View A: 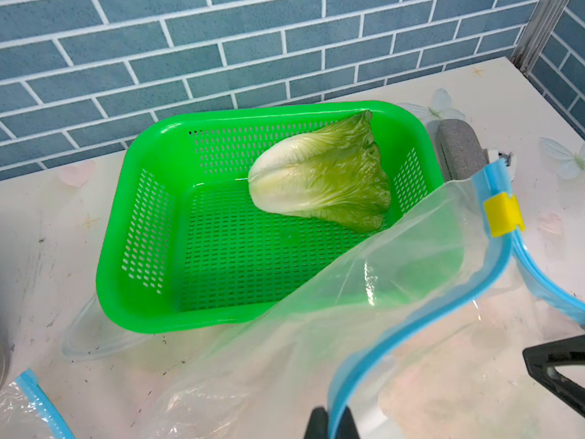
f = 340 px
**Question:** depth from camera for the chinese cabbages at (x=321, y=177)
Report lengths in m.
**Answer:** Approximately 0.403 m

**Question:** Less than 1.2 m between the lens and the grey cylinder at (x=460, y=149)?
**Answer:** Yes

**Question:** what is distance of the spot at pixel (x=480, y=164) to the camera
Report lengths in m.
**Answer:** Approximately 0.463 m

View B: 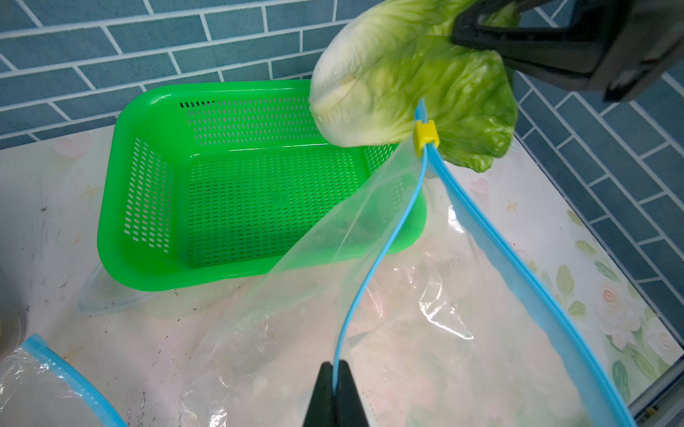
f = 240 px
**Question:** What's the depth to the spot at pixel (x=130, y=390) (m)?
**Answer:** Approximately 0.282 m

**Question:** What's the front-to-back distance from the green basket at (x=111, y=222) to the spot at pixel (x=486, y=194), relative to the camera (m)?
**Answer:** Approximately 0.193 m

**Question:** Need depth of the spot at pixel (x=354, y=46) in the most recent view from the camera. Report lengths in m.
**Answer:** Approximately 0.198 m

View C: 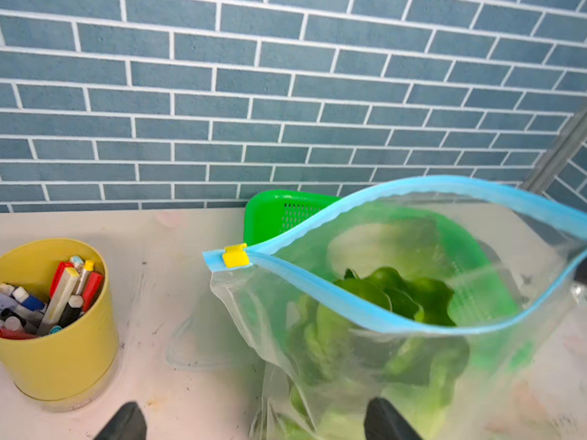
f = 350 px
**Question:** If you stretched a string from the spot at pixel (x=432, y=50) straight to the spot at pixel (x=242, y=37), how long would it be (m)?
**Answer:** Approximately 0.321 m

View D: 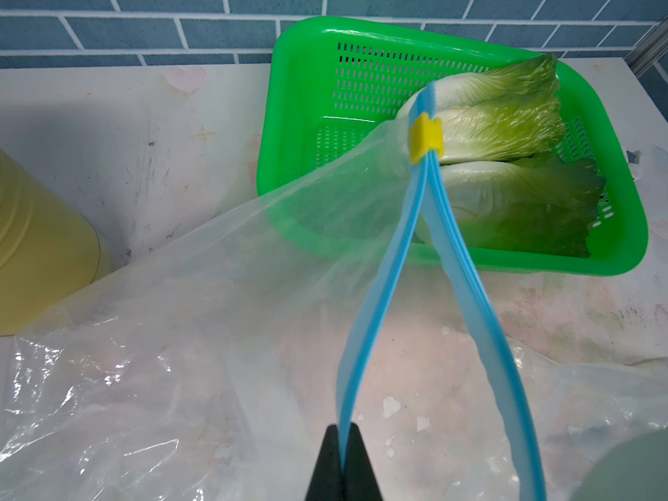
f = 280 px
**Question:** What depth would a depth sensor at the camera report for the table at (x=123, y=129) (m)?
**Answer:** Approximately 0.354 m

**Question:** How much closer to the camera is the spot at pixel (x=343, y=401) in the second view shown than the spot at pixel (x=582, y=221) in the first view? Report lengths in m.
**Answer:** 0.374 m

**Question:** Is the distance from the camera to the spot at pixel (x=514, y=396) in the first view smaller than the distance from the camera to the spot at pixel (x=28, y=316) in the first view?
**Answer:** Yes

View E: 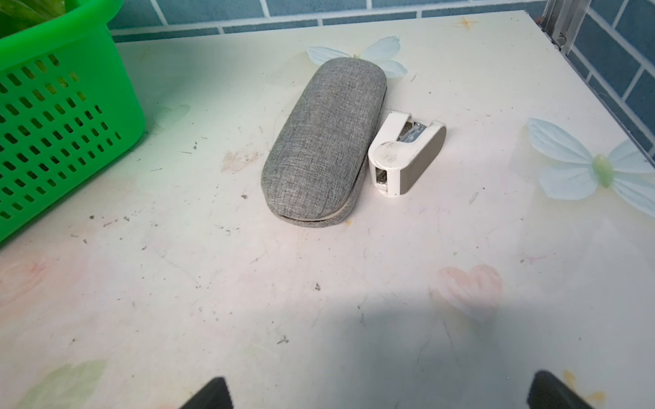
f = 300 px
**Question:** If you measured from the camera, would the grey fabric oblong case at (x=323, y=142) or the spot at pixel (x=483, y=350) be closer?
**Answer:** The spot at pixel (x=483, y=350)

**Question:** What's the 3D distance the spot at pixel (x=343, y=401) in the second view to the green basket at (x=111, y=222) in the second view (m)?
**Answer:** Approximately 0.308 m

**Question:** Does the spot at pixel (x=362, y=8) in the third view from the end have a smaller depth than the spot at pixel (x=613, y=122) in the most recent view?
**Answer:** No

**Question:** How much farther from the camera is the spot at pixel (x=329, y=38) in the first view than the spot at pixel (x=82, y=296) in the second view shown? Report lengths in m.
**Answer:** 0.213 m

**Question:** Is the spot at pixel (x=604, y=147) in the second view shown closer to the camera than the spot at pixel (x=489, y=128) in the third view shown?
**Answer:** Yes

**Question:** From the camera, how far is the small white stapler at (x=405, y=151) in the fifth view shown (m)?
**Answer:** Approximately 0.197 m

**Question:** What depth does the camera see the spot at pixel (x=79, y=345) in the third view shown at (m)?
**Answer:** Approximately 0.304 m

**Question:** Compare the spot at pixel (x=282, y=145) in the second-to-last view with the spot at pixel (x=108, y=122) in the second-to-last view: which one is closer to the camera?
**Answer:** The spot at pixel (x=282, y=145) in the second-to-last view

